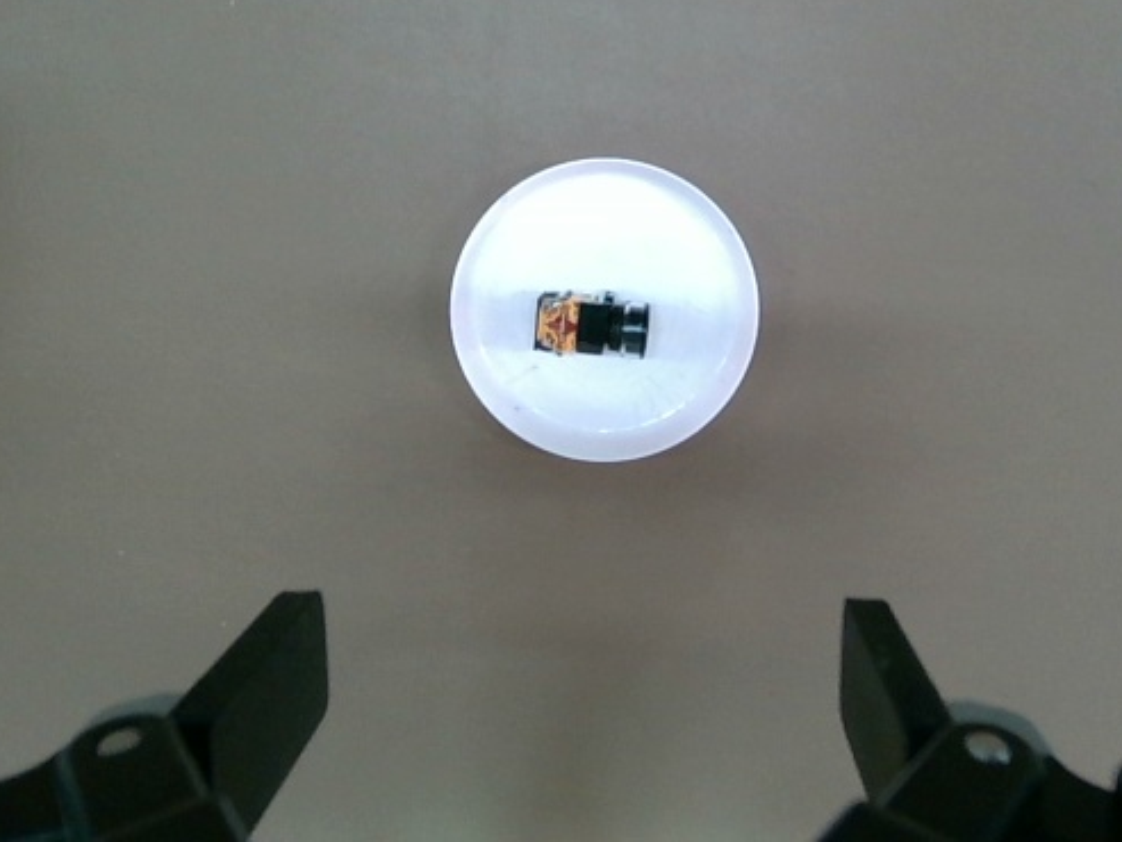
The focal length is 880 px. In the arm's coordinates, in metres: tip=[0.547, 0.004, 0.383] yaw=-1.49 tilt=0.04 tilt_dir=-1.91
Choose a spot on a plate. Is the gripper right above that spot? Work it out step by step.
Plate: at (679, 240)
Where the gripper would land: (601, 321)
Error right in the picture: about 0.048 m
Error up in the picture: about 0.044 m
Picture right, in the arm's axes = (cos(yaw), sin(yaw)) = (cos(-1.49), sin(-1.49)) = (0.081, -0.997)
Picture up, in the arm's axes = (-sin(yaw), cos(yaw)) = (0.997, 0.081)
Move = error right * picture right + error up * picture up = 0.048 * (0.081, -0.997) + 0.044 * (0.997, 0.081) = (0.048, -0.044) m
Goal = tip + move = (0.547, 0.004) + (0.048, -0.044) = (0.595, -0.040) m
Length of the move = sqrt(0.048^2 + (-0.044)^2) = 0.065 m
Lined up (within 0.02 m)? 0.065 >= 0.02, so no
